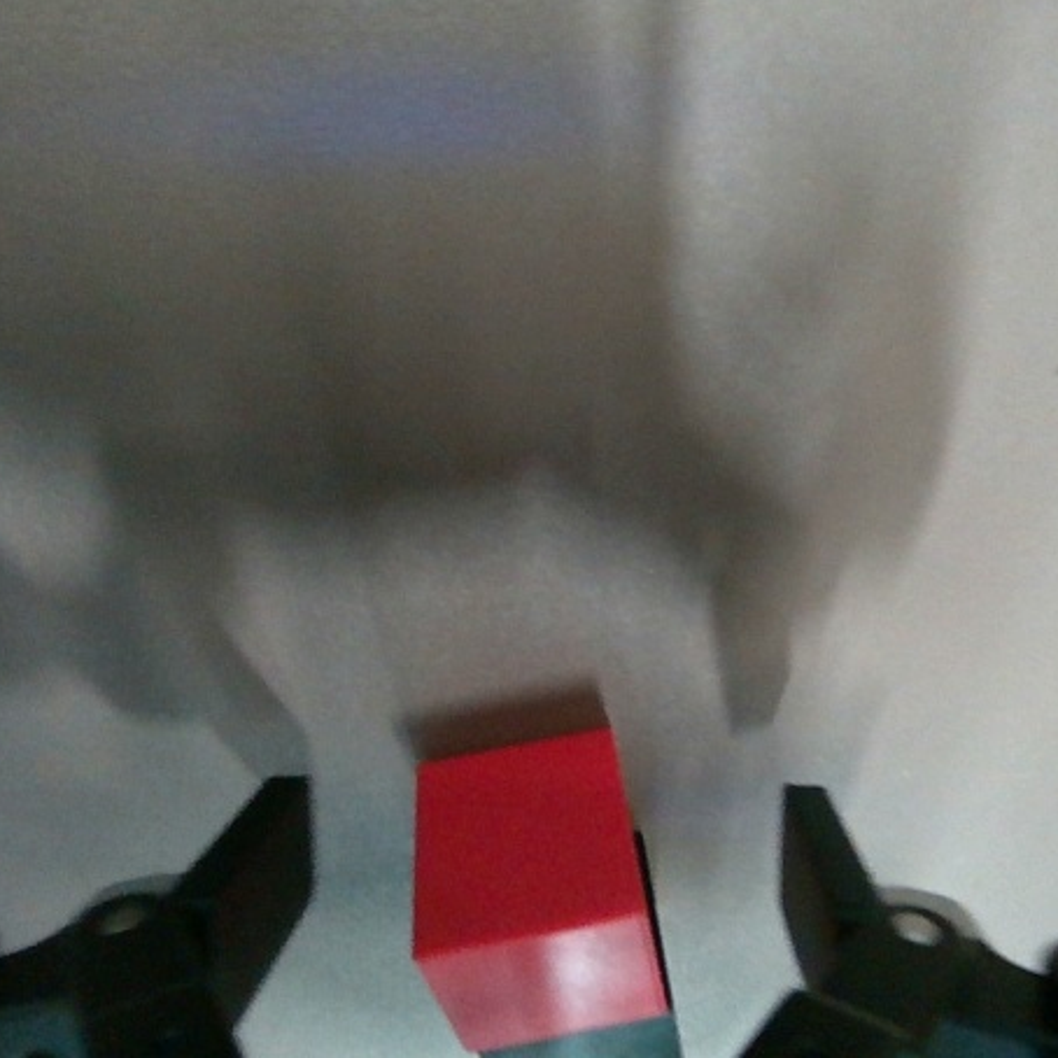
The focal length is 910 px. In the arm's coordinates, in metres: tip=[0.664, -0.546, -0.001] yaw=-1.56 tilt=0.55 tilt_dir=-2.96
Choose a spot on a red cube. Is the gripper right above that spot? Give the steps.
Red cube: at (537, 951)
Going straight down, the gripper lands at: (547, 850)
Error right in the image ≈ -0.002 m
Error up in the image ≈ 0.024 m, after correcting for the viewing angle (in raw pixels, the point is below the landing spot)
Image right, in the arm's axes = (cos(yaw), sin(yaw)) = (cos(-1.56), sin(-1.56)) = (0.011, -1.000)
Image up, in the arm's axes = (-sin(yaw), cos(yaw)) = (1.000, 0.011)
Move = error right × image right + error up × image up = -0.002 × (0.011, -1.000) + 0.024 × (1.000, 0.011) = (0.024, 0.002) m
New position = tip + move = (0.664, -0.546) + (0.024, 0.002) = (0.688, -0.544) m
Distance to move = √(0.024² + 0.002²) = 0.024 m
Lined up (within 0.02 m)? 0.024 ≥ 0.02, so no
